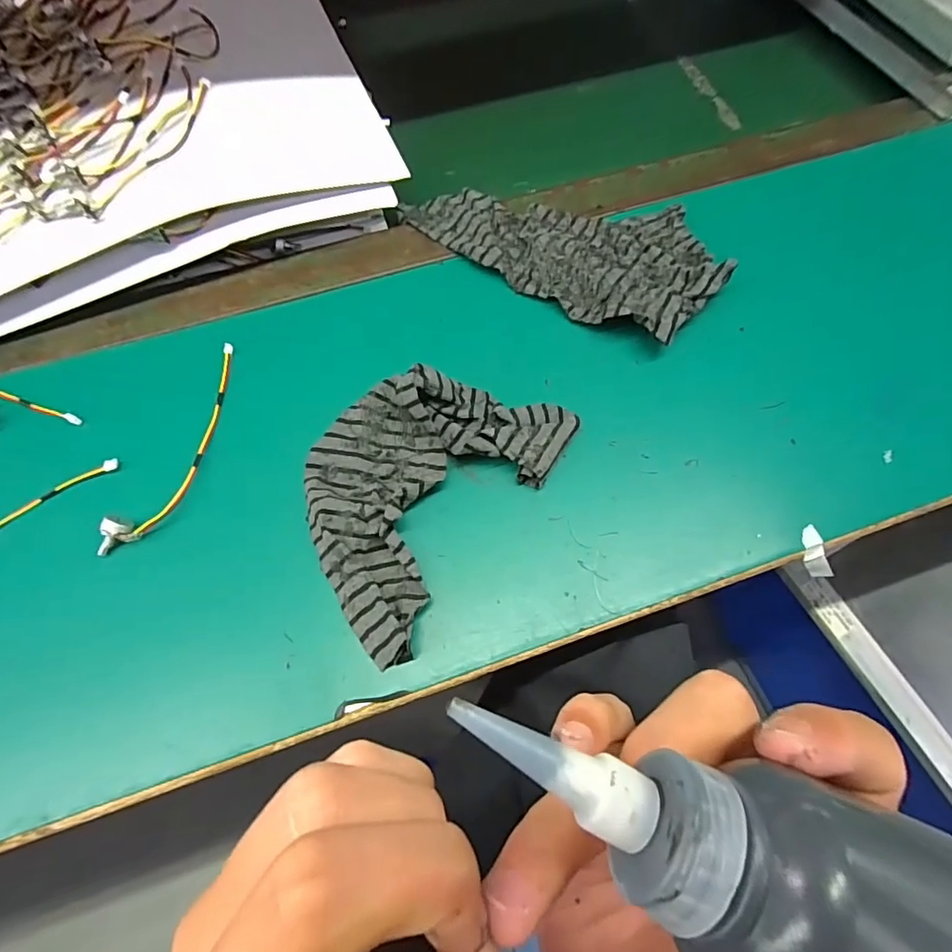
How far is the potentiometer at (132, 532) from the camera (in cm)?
34.8
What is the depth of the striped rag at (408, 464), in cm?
32.8
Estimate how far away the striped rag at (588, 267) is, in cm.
41.5
